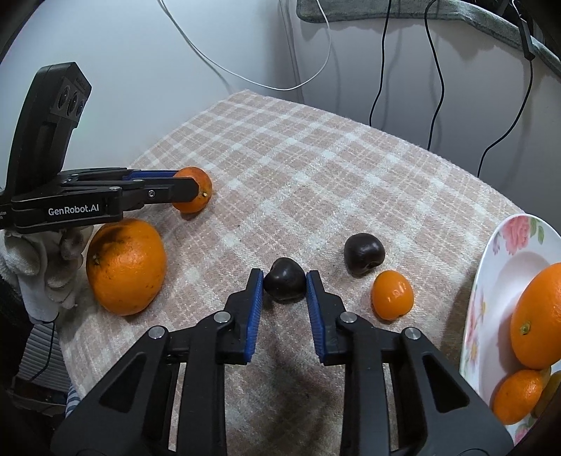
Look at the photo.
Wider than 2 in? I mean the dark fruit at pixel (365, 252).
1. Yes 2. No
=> 2. No
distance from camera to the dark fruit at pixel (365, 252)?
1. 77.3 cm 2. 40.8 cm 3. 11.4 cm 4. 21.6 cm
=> 3. 11.4 cm
